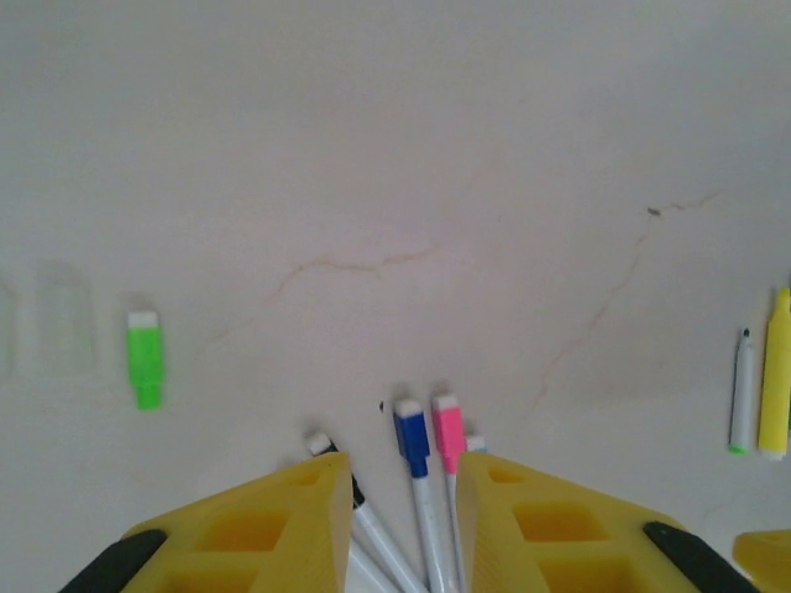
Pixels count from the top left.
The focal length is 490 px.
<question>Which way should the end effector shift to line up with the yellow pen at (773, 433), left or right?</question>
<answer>Right.</answer>
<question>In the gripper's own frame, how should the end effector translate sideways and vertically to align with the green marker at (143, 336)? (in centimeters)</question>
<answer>Left: 10.7 cm and down: 3.1 cm.</answer>
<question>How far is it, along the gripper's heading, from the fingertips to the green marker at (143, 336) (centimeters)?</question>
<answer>About 10.4 cm.</answer>
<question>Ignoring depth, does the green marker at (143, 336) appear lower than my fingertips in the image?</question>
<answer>No.</answer>
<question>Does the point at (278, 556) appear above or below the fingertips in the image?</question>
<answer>Below.</answer>
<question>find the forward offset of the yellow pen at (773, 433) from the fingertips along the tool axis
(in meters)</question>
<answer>About 0.197 m.</answer>
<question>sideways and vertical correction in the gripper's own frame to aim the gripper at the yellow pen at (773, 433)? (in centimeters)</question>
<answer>Right: 26.4 cm and down: 16.3 cm.</answer>
